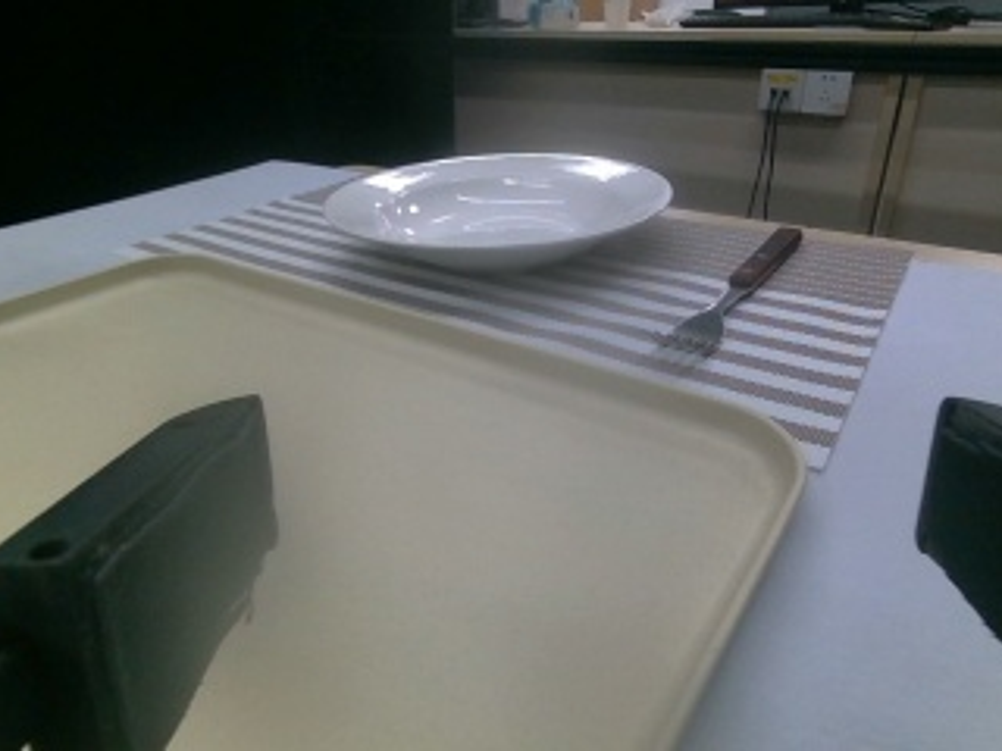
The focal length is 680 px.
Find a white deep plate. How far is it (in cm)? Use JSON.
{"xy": [502, 211], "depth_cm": 47.2}
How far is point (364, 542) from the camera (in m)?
0.199
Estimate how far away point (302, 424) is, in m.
0.256
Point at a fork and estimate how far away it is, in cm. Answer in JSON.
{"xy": [696, 336], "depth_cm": 31.5}
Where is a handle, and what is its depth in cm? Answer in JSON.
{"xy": [778, 245], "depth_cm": 39.9}
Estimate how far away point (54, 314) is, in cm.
35.2
